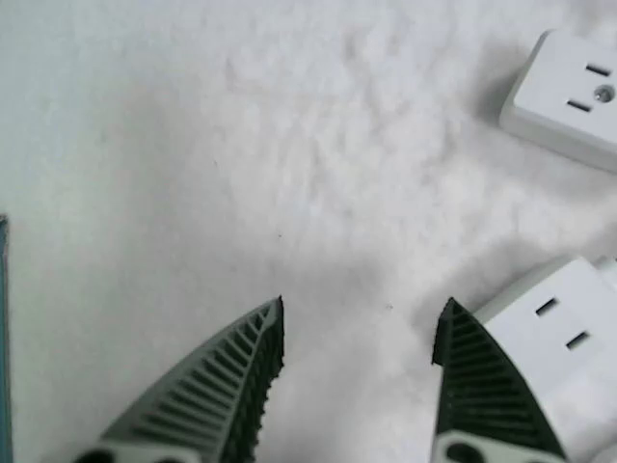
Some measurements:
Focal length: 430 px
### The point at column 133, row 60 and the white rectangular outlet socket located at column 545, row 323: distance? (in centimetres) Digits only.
19.4

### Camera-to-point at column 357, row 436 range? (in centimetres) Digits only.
15.3

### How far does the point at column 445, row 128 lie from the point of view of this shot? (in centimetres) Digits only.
16.1

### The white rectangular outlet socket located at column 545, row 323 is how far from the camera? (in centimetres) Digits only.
12.8

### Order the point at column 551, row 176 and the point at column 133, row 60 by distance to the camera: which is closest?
point at column 551, row 176

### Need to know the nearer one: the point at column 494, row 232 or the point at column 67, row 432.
point at column 494, row 232

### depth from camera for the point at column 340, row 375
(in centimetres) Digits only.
15.7

